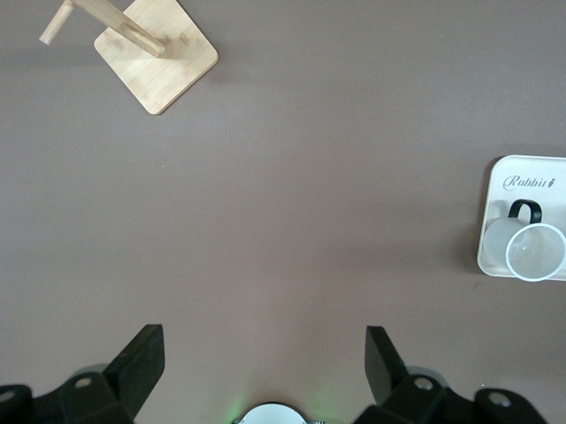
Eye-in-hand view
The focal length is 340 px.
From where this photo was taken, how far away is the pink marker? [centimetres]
Not visible.

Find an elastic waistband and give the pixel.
Not visible.

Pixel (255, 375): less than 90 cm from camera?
Yes.

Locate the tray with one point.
(548, 172)

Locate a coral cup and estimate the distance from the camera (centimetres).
Not in frame.

